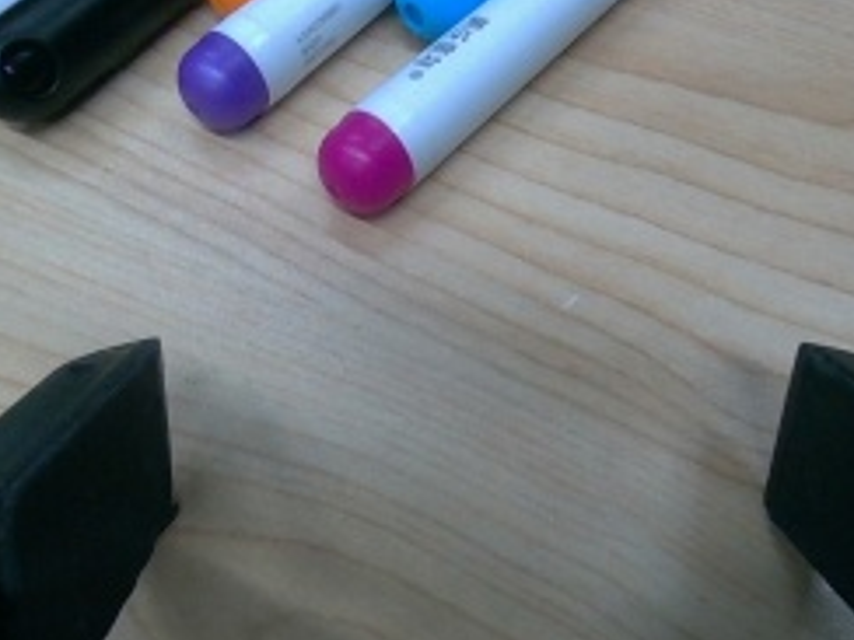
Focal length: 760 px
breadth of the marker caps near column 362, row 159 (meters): 0.014
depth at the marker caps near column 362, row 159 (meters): 0.114
